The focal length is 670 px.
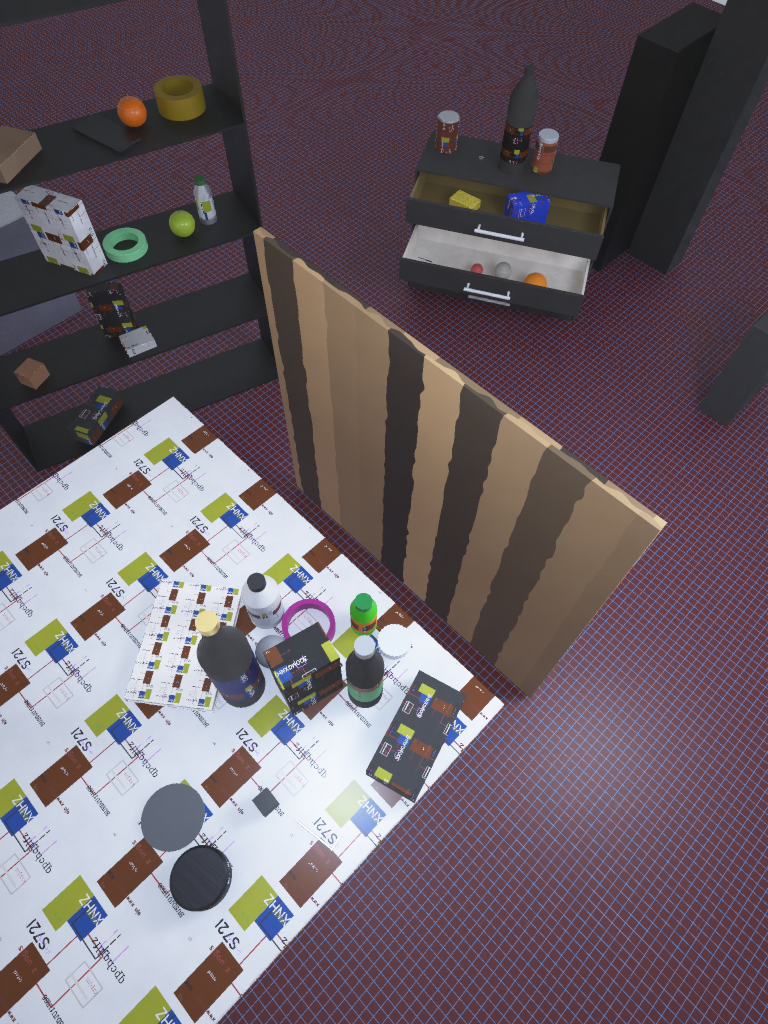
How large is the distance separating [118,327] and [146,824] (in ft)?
4.98

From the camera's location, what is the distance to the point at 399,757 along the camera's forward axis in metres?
1.05

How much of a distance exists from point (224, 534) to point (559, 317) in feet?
5.85

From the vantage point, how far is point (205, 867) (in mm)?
973

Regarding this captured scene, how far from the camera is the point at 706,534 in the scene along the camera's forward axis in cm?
210.1

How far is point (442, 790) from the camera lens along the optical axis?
1.71 meters

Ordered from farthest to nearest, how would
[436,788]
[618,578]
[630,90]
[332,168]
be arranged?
[332,168]
[630,90]
[436,788]
[618,578]

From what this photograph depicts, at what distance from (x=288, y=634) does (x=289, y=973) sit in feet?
2.93

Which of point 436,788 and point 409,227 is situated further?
point 409,227

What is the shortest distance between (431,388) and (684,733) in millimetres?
1227

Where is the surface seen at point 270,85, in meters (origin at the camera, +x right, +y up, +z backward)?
(-0.574, 2.155, -3.376)

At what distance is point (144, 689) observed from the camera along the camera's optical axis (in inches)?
44.07

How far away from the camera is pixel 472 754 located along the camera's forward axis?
5.746ft

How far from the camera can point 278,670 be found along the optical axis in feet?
3.27

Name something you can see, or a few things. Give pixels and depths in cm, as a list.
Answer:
- coaster (172, 817): 103.4 cm
- box (415, 736): 106.6 cm

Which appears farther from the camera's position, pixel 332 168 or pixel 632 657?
pixel 332 168

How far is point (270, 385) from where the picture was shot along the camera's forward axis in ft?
7.80

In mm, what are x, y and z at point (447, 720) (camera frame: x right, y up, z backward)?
(103, -337, -1080)
